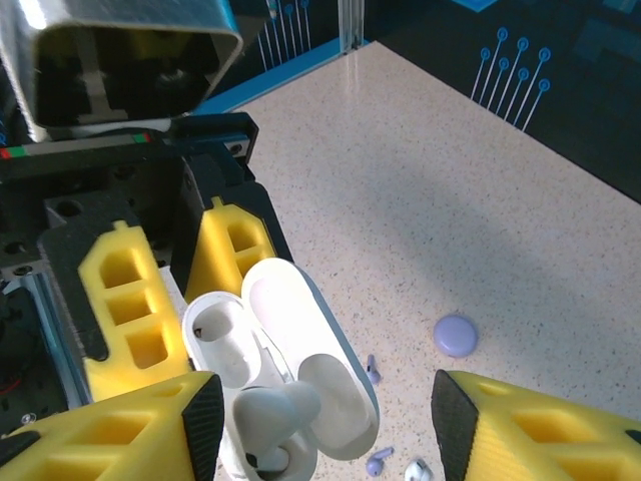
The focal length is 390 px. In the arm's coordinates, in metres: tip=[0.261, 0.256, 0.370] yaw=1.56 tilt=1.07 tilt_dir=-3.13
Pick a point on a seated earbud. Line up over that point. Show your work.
Seated earbud: at (275, 416)
Where the gripper would land: (331, 406)
Error right in the picture: about -0.013 m
Error up in the picture: about -0.004 m
Picture right, in the arm's axes = (cos(yaw), sin(yaw)) = (cos(1.56), sin(1.56)) = (0.011, 1.000)
Picture up, in the arm's axes = (-sin(yaw), cos(yaw)) = (-1.000, 0.011)
Move = error right * picture right + error up * picture up = -0.013 * (0.011, 1.000) + (-0.004) * (-1.000, 0.011) = (0.004, -0.013) m
New position = tip + move = (0.261, 0.256) + (0.004, -0.013) = (0.265, 0.243) m
Length of the move = sqrt(0.004^2 + (-0.013)^2) = 0.014 m
Lined up to begin with (within 0.02 m)? 0.014 < 0.02, so yes
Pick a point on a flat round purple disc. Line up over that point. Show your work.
Flat round purple disc: at (456, 335)
Where the gripper would land: (331, 406)
Error right in the picture: about 0.131 m
Error up in the picture: about 0.145 m
Picture right, in the arm's axes = (cos(yaw), sin(yaw)) = (cos(1.56), sin(1.56)) = (0.011, 1.000)
Picture up, in the arm's axes = (-sin(yaw), cos(yaw)) = (-1.000, 0.011)
Move = error right * picture right + error up * picture up = 0.131 * (0.011, 1.000) + 0.145 * (-1.000, 0.011) = (-0.144, 0.133) m
New position = tip + move = (0.261, 0.256) + (-0.144, 0.133) = (0.117, 0.389) m
Length of the move = sqrt((-0.144)^2 + 0.133^2) = 0.196 m
Lined up to begin with (within 0.02 m)? 0.196 >= 0.02, so no
